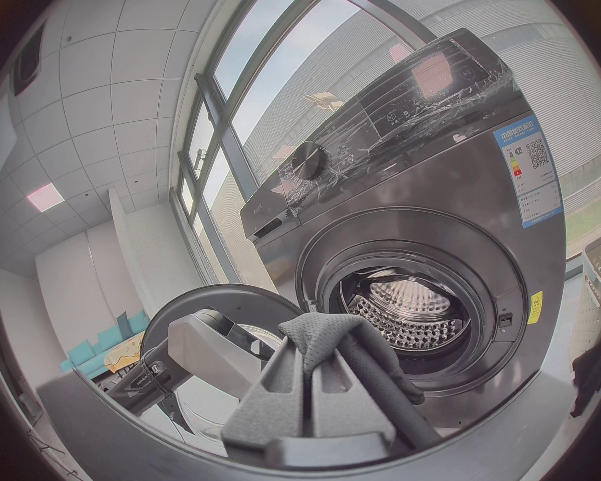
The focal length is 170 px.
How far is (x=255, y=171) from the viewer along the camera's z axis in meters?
1.416

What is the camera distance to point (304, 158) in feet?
0.816

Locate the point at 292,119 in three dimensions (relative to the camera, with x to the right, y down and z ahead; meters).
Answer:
(-0.054, -0.813, 0.984)

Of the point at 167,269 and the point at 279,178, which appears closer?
the point at 279,178

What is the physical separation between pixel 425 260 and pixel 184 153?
3570 mm

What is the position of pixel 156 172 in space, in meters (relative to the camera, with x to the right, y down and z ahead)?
(-2.720, -1.282, 2.458)

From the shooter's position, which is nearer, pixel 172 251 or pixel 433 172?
pixel 433 172

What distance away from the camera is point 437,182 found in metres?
0.154

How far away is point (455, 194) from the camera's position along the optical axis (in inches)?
5.68

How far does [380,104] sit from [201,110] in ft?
8.491

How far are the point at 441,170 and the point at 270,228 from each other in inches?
13.04

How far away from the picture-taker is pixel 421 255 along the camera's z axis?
0.663ft

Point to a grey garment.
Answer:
(329, 330)

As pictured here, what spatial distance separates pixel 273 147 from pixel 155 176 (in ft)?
9.670

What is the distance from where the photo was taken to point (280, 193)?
1.055ft

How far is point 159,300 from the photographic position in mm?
2652

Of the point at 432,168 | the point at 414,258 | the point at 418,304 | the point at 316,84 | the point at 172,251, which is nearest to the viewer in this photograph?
the point at 432,168

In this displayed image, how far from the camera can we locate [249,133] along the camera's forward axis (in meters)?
1.312
